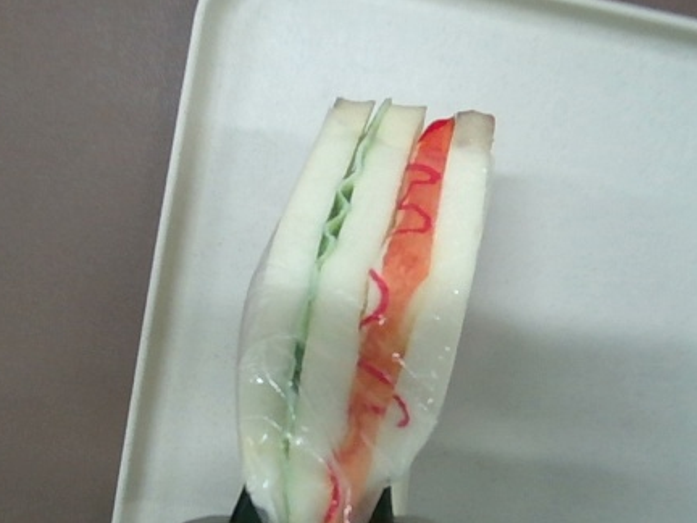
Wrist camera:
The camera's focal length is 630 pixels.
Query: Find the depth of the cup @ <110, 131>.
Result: I can't see the cup here.
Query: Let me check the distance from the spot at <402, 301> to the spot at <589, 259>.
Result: approximately 5 inches
